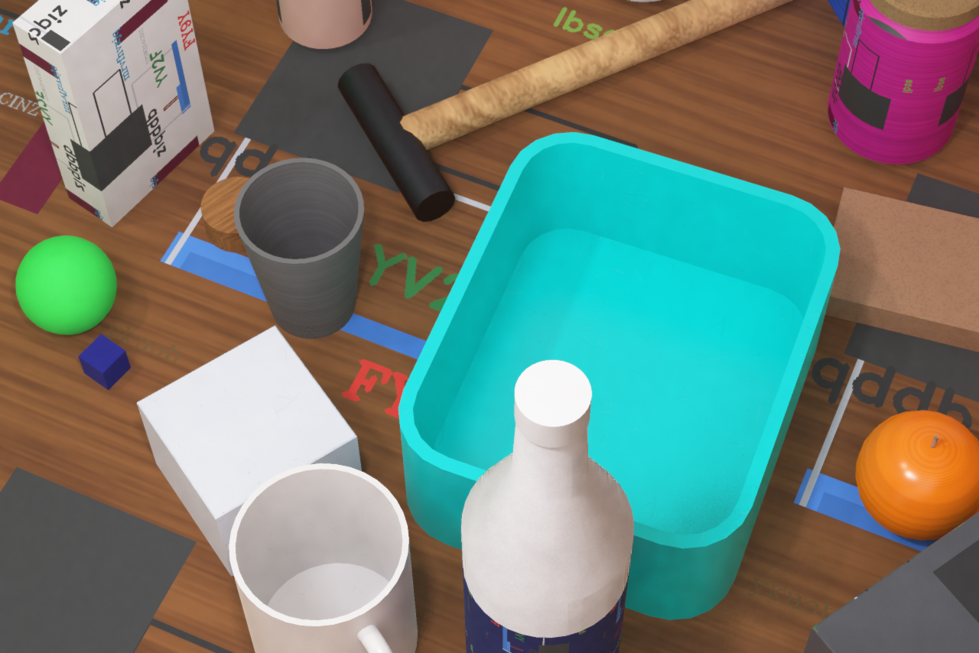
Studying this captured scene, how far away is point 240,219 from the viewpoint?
1060 millimetres

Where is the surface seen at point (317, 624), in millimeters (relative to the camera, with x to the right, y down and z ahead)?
(-80, 139, 910)

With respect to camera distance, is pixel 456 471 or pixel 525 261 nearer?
pixel 456 471

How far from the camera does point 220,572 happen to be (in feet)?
3.436

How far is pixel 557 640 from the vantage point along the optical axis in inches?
34.18

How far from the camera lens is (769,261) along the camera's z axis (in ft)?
3.661

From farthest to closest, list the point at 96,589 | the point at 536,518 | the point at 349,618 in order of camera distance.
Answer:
1. the point at 96,589
2. the point at 349,618
3. the point at 536,518

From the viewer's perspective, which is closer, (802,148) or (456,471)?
(456,471)

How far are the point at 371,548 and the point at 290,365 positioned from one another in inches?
4.18

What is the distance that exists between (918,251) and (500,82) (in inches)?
10.72

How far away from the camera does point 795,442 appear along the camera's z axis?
108.7 cm

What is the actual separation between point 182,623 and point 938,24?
1.730 feet

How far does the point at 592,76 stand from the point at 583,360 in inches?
7.87

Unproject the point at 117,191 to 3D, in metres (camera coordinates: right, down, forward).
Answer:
(-0.220, -0.080, 1.151)

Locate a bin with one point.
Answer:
(649, 339)

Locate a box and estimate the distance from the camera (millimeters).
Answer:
[115, 94], 1095 millimeters

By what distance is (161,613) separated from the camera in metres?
1.035

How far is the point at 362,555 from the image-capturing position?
40.61 inches

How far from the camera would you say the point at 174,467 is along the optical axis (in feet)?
3.363
